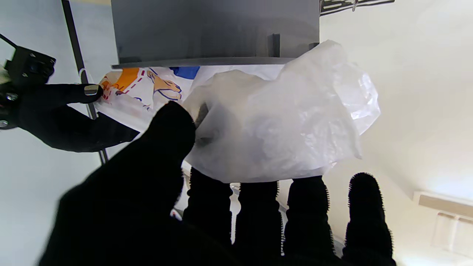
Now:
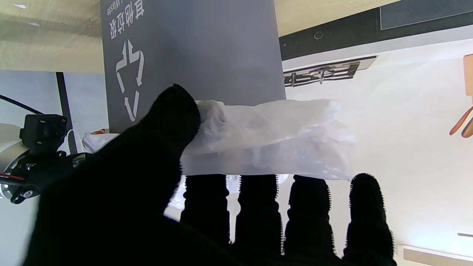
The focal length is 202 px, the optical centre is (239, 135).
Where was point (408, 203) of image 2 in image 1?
[435, 147]
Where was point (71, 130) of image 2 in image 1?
[83, 69]
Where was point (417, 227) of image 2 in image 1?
[440, 173]
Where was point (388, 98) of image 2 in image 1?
[434, 27]
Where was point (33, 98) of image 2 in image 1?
[40, 30]
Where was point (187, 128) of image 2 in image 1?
on the gripper
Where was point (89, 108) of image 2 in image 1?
[98, 48]
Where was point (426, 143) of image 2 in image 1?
[470, 82]
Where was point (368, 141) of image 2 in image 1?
[401, 79]
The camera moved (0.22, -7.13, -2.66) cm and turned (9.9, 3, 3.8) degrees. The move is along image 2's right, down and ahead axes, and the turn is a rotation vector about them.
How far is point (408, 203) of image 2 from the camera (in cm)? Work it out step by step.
Match in image 1: (435, 147)
Lens distortion: small
Corrected for the turn = (435, 147) rotated by (-9.9, -3, -3.8) degrees = (420, 169)
Parallax in y = 169 - 203 = -34 px
Pixels from centre = 169 - 135 = 34 px
Depth = (focal length * move down - pixels from centre * move ahead) / parallax = (202 * (-7.13) - 34 * (-2.66)) / (-34) = (-1440.26 - (-90.44)) / (-34) = -1349.82 / (-34) = 39.7 cm
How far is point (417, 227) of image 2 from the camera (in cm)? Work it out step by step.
Match in image 1: (440, 173)
Lens distortion: small
Corrected for the turn = (440, 173) rotated by (-9.9, -3, -3.8) degrees = (431, 194)
Parallax in y = 194 - 227 = -33 px
Pixels from centre = 194 - 135 = 59 px
Depth = (focal length * move down - pixels from centre * move ahead) / parallax = (202 * (-7.13) - 59 * (-2.66)) / (-33) = (-1440.26 - (-156.94)) / (-33) = -1283.32 / (-33) = 38.9 cm
